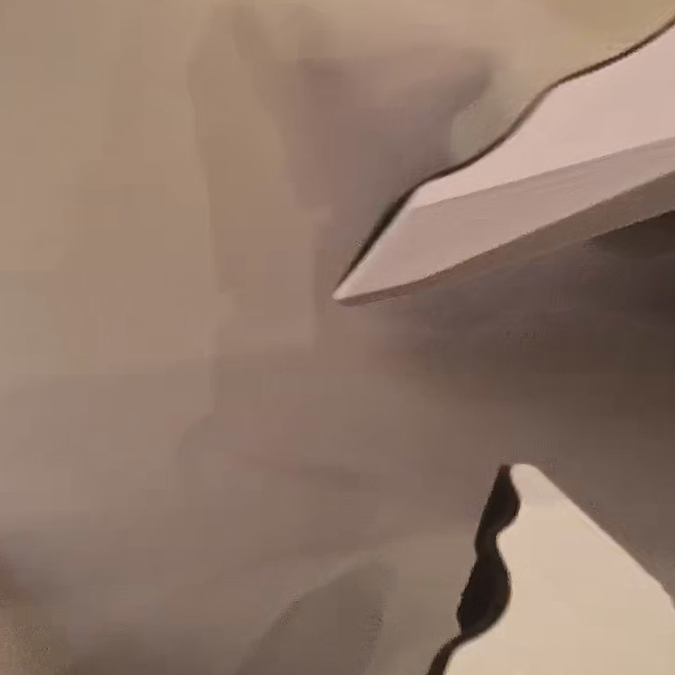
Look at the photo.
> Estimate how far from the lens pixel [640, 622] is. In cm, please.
Along the camera's viewing axis, pixel [640, 622] is 8.9cm out.
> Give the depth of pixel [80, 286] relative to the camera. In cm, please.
Along the camera's viewing axis, pixel [80, 286] is 16.4cm out.
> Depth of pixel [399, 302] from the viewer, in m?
Pixel [399, 302] sits 0.186m from the camera.
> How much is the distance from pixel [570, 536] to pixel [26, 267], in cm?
Measured point to point, pixel [570, 536] and pixel [26, 267] are 13.5cm apart.
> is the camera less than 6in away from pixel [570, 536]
Yes.
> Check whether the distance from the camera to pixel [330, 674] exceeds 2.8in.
Yes.
